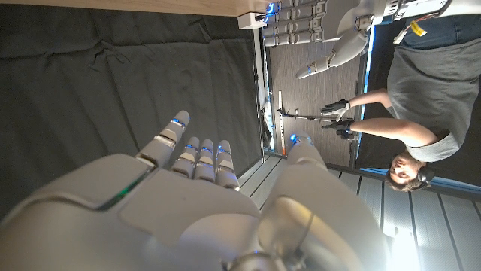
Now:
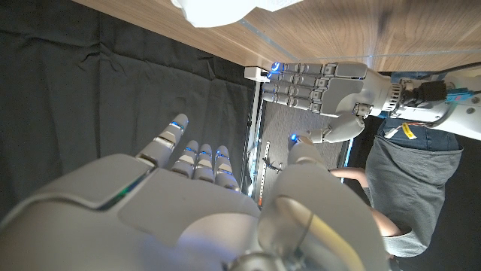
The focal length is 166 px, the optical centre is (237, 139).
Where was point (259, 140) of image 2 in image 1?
[270, 93]
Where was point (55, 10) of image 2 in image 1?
[55, 22]
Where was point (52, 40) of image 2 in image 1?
[65, 51]
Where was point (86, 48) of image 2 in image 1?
[92, 49]
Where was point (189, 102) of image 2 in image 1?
[193, 73]
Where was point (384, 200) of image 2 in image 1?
[412, 112]
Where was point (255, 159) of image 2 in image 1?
[270, 113]
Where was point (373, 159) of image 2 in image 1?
[395, 74]
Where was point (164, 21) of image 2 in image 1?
out of view
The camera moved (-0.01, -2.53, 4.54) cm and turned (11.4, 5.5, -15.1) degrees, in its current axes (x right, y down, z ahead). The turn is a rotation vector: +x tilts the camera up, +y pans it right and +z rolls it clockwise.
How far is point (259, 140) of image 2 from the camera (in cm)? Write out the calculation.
In image 1: (270, 93)
Lens distortion: small
Without the rotation = (270, 93) rotated by (-11.4, -5.5, 15.1) degrees = (259, 135)
Parallax in y = 135 - 140 = -5 px, too small to triangulate
Estimated depth: about 197.6 cm
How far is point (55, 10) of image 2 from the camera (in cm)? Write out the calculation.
In image 1: (55, 22)
Lens distortion: small, but non-square pixels can throw off triangulation
Estimated depth: about 36.5 cm
